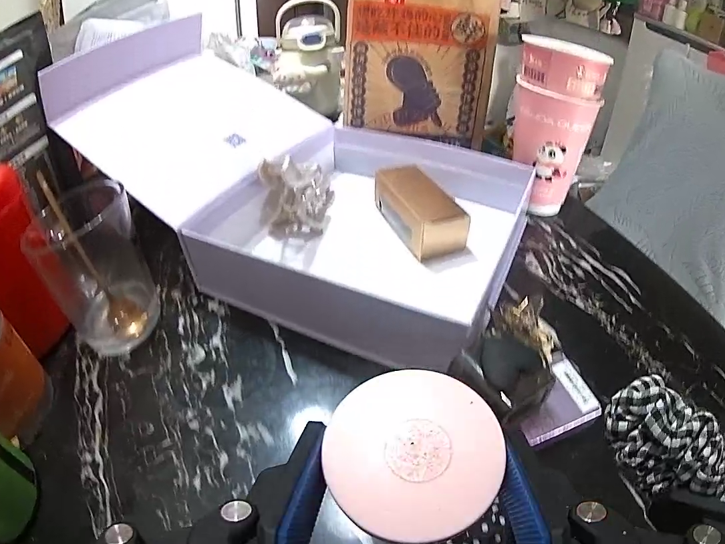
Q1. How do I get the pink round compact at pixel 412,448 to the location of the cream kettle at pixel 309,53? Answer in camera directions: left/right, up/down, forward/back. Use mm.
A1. 142 mm left, 415 mm up, 367 mm forward

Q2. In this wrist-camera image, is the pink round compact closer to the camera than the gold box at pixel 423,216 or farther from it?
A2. closer

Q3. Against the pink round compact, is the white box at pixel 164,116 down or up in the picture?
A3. up

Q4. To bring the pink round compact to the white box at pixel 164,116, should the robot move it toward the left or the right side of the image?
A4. left

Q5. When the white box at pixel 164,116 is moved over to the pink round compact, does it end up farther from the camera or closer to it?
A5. closer

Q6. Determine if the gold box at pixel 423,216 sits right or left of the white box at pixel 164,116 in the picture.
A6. right

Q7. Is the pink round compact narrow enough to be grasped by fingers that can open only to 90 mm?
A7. yes

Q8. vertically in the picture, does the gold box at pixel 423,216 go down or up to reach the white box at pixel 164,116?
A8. up

